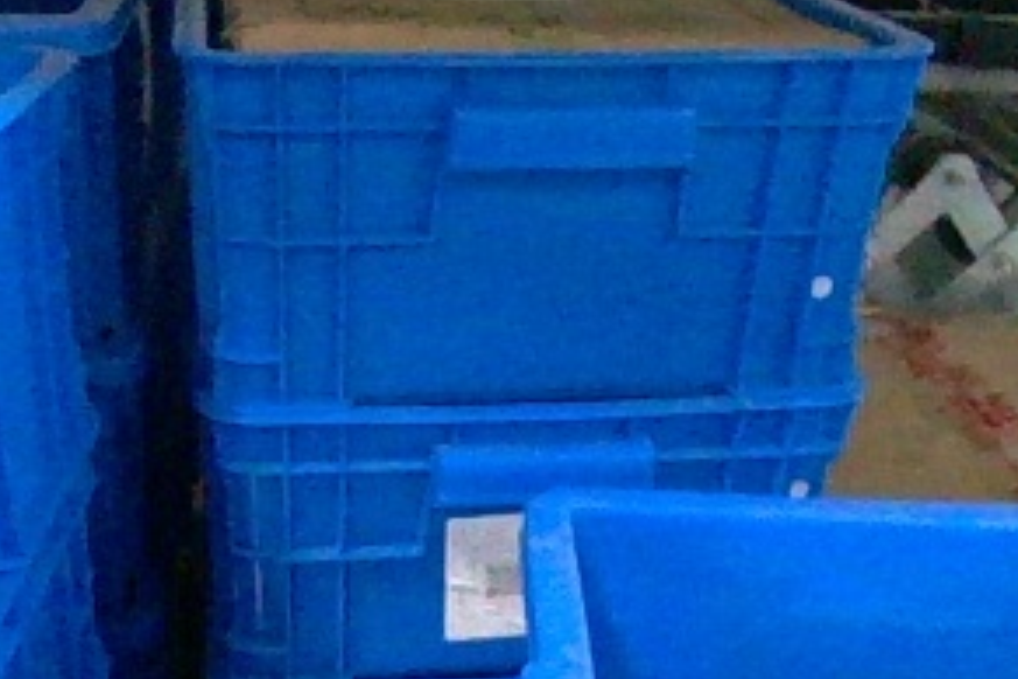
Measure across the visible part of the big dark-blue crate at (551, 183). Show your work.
Physical span ~ 29.8 cm
Edge pixels: (194, 167), (875, 198)
Span in pixels = sqrt((875 - 194)**2 + (198 - 167)**2) = 682 px
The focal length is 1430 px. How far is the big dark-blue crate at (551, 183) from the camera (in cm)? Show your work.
Depth = focal length * physical span / span in pixels = 1430 * 29.8 / 682 = 62.5 cm
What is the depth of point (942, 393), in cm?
98.1
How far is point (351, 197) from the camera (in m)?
0.595
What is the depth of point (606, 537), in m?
0.530
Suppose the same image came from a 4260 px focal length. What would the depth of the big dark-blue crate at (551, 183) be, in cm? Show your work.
Depth = focal length * physical span / span in pixels = 4260 * 29.8 / 682 = 186.1 cm
